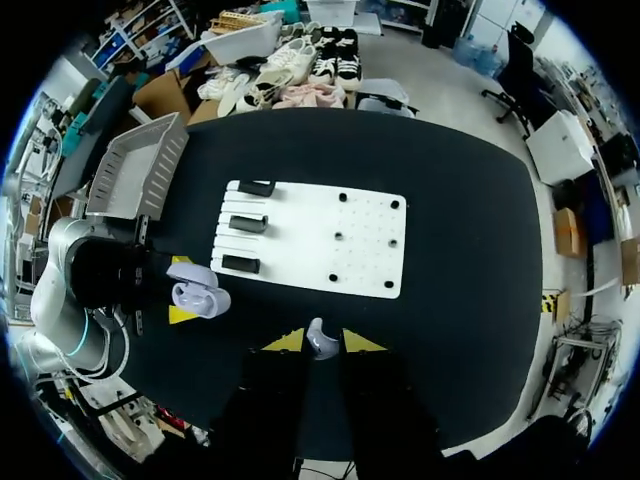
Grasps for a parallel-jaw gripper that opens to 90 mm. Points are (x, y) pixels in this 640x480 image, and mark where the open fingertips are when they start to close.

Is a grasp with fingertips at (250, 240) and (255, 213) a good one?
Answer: Yes

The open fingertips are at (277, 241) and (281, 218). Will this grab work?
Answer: No

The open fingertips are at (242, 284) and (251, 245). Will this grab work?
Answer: Yes

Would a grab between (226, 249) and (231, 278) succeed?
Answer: Yes

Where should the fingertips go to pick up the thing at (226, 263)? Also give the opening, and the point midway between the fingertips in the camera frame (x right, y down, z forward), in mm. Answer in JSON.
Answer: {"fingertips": [[243, 278], [247, 251]], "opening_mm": 42, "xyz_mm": [-118, 21, 300]}

